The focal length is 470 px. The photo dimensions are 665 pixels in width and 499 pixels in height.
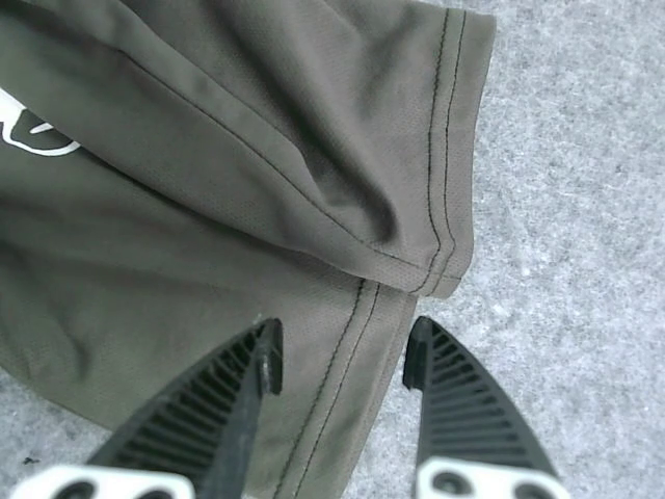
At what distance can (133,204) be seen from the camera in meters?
0.169

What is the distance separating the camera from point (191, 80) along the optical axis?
17.0cm

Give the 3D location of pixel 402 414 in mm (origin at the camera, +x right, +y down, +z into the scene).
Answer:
(28, 61, 171)

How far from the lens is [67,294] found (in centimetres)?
16.7

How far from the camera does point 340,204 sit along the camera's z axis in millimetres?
169

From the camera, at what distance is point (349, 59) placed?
181 mm

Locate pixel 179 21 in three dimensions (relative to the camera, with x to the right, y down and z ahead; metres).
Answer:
(-0.054, -0.082, 0.175)

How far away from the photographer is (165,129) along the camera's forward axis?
0.553ft

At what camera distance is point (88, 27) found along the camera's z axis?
17.0 cm

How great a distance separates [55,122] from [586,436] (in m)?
0.223

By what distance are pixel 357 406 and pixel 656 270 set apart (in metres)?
0.125

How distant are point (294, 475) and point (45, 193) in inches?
5.22

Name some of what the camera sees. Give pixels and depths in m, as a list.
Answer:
- counter [582,208]: 0.183 m
- hem [442,156]: 0.177 m

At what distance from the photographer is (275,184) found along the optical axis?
0.164 metres

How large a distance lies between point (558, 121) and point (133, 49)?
162mm
